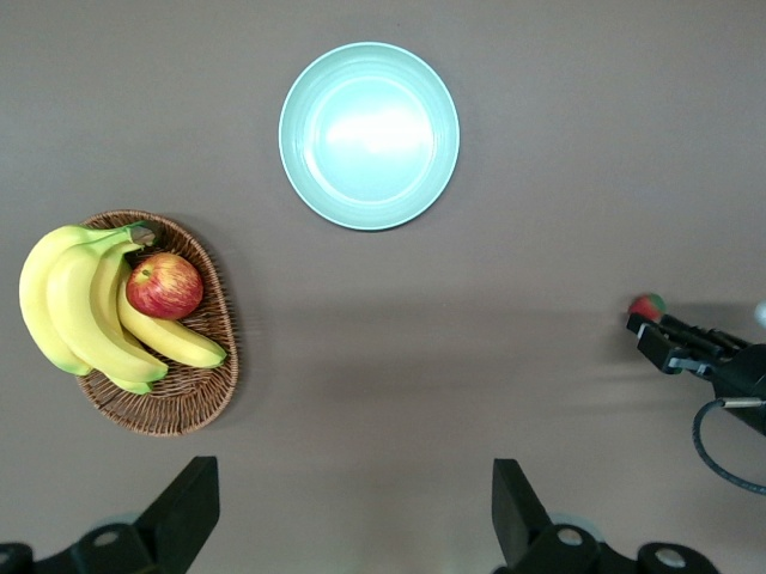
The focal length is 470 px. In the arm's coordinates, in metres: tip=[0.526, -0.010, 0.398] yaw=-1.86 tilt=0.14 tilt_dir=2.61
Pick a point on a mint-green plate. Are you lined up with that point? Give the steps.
Mint-green plate: at (369, 135)
Spot straight below the gripper: (389, 268)
Offset right in the image: about -0.020 m
Offset up in the image: about 0.153 m
Image right, in the arm's axes = (cos(yaw), sin(yaw)) = (cos(-1.86), sin(-1.86)) = (-0.285, -0.958)
Image up, in the arm's axes = (-sin(yaw), cos(yaw)) = (0.958, -0.285)
Move = offset right * image right + offset up * image up = -0.020 * (-0.285, -0.958) + 0.153 * (0.958, -0.285) = (0.152, -0.024) m
Goal = tip + move = (0.526, -0.010) + (0.152, -0.024) = (0.678, -0.034) m
Distance to move = sqrt(0.152^2 + (-0.024)^2) = 0.154 m
Lined up (within 0.02 m)? 0.154 >= 0.02, so no
